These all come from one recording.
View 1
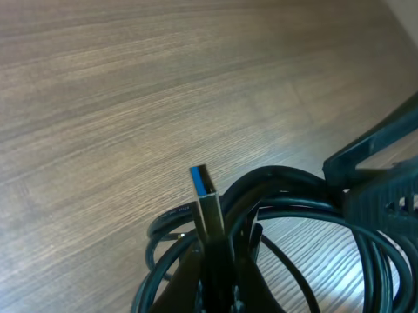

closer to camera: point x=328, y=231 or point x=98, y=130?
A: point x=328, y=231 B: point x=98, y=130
B
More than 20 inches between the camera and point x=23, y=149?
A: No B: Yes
A
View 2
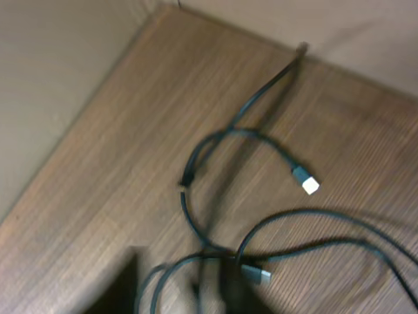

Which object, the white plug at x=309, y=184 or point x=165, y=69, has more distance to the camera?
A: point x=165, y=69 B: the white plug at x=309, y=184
A
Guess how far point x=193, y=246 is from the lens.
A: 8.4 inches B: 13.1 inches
B
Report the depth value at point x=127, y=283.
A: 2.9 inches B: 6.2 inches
A
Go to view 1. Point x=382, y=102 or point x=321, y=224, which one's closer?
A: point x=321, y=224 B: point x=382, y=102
A
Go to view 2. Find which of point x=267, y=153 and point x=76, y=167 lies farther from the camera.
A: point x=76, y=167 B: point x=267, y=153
A
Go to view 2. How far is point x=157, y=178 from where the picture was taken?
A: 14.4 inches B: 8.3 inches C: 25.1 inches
A
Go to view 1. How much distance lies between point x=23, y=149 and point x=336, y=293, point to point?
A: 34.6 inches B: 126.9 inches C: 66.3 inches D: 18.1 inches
D
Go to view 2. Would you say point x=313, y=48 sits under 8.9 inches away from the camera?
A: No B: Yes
A
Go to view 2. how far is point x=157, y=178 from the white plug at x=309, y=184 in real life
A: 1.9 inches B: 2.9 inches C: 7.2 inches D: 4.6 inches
C
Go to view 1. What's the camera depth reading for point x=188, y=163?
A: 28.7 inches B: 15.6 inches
B
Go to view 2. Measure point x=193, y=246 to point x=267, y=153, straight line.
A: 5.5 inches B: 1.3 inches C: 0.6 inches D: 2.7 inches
A
